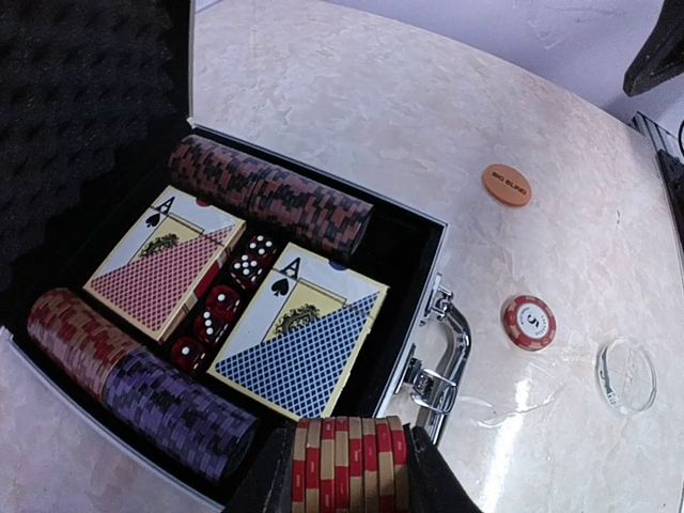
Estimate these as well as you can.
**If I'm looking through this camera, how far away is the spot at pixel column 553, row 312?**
24.7 centimetres.

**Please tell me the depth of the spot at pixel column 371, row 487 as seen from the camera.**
6.5 centimetres.

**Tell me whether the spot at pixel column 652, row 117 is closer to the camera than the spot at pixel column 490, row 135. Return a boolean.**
False

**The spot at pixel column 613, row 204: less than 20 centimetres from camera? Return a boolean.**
False

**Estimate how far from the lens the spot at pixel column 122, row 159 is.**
21.8 centimetres.

